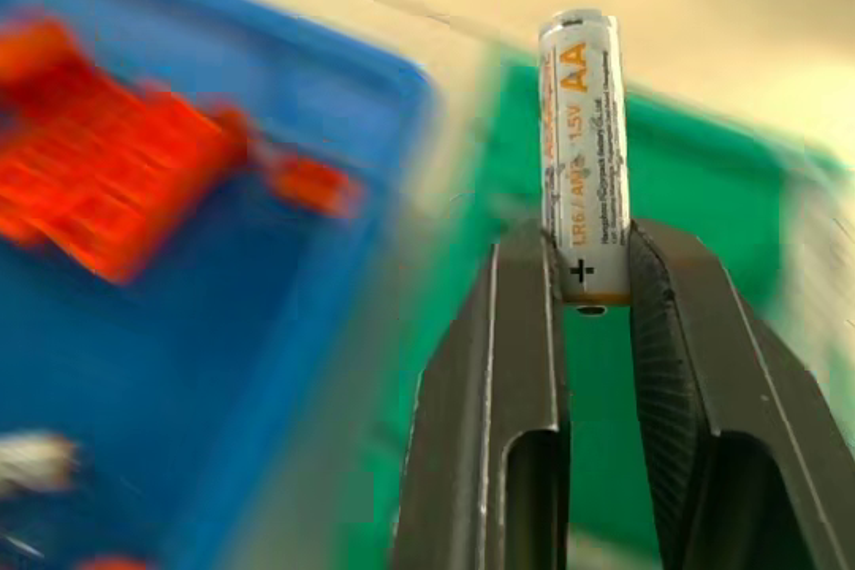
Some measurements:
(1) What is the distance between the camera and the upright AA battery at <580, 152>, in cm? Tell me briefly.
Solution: Measured from the camera, the upright AA battery at <580, 152> is 9.8 cm away.
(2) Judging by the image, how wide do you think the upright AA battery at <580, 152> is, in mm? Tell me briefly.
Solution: The real width of the upright AA battery at <580, 152> is roughly 13 mm.
